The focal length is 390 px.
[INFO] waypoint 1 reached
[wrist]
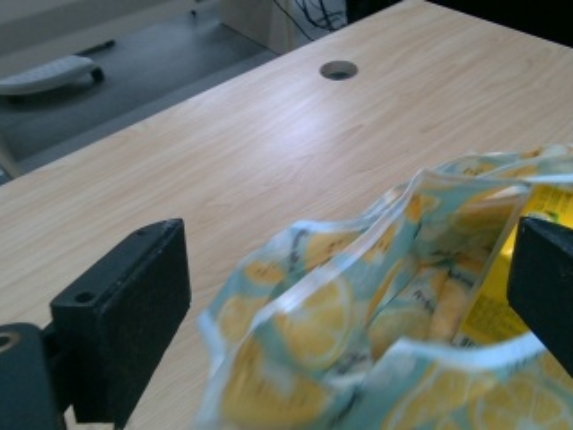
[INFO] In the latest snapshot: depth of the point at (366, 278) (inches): 8.6
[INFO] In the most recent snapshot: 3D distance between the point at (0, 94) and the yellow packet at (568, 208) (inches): 76.9
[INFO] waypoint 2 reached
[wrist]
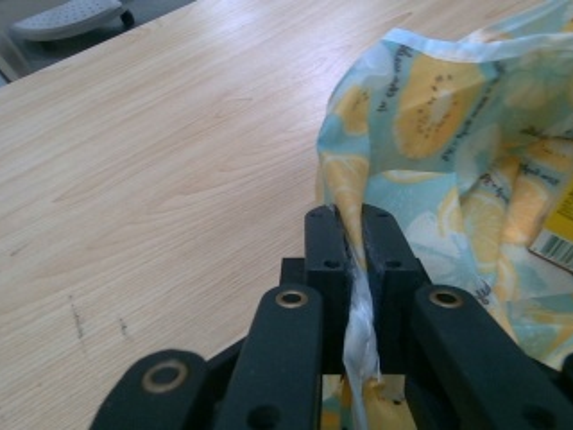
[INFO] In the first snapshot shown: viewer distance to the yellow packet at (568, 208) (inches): 7.3
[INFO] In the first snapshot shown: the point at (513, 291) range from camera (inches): 3.6
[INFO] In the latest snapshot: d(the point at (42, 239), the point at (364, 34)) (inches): 11.4
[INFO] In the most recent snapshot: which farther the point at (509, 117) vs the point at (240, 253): point at (240, 253)
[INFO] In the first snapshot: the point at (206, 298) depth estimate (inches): 11.8
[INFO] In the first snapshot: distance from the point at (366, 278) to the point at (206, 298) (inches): 5.4
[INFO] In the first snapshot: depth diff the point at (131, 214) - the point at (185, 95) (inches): -47.7
